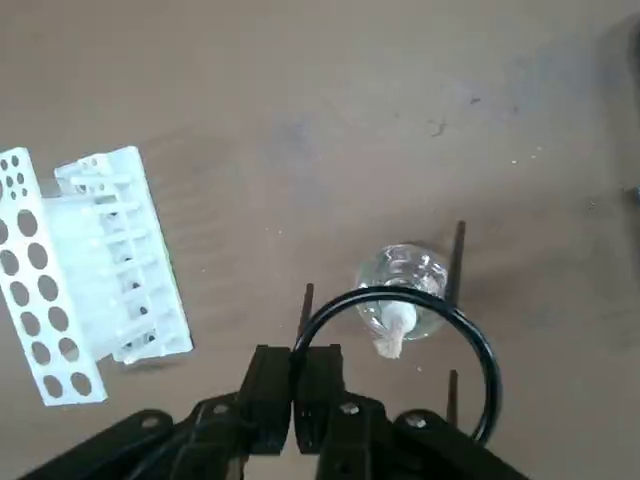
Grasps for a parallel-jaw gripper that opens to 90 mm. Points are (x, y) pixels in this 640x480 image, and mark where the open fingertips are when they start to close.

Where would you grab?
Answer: [[437, 265], [473, 272]]

